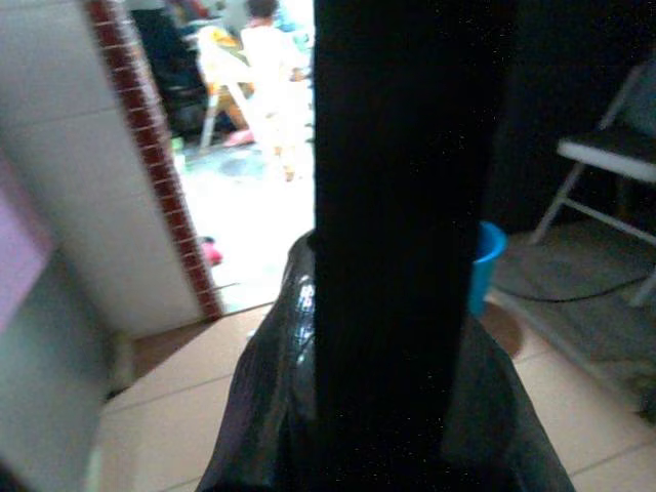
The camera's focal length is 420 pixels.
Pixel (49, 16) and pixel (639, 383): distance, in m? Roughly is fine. Roughly 1.58 m.
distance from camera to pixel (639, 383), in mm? That's 971 mm.
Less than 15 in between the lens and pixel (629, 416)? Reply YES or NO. NO.
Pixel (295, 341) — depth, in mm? About 63 mm from the camera.
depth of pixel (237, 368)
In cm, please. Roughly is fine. I'd estimate 7 cm.
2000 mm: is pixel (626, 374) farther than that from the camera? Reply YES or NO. NO.
